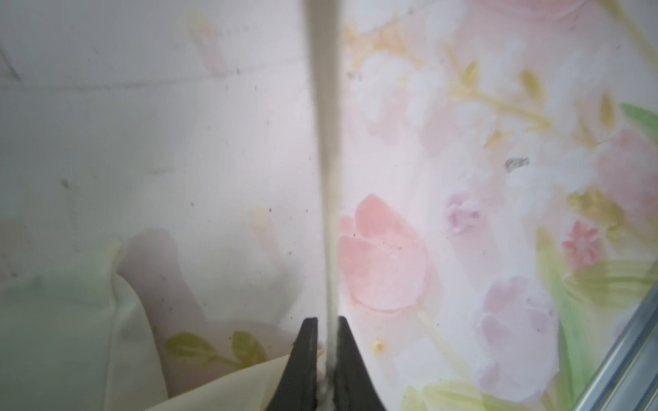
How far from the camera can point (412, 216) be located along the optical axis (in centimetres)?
13.7

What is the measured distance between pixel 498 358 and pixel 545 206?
9.6 cm

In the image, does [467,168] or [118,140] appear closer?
[118,140]

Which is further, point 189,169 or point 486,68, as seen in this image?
point 486,68

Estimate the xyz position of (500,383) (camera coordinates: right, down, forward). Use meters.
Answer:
(0.112, 0.109, 0.147)

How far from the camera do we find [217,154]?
122 millimetres

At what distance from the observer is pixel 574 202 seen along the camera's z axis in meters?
0.151

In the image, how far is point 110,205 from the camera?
116 millimetres

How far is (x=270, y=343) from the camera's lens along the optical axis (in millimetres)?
128

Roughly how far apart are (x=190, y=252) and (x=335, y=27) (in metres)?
0.139

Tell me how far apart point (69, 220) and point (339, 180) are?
0.450ft

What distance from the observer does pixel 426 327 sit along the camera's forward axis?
0.139 m

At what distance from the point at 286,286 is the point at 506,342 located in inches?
5.67

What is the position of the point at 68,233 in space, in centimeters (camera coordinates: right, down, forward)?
(-12.6, 1.6, 11.4)

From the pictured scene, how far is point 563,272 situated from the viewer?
0.497 ft

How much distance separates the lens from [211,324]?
0.405ft
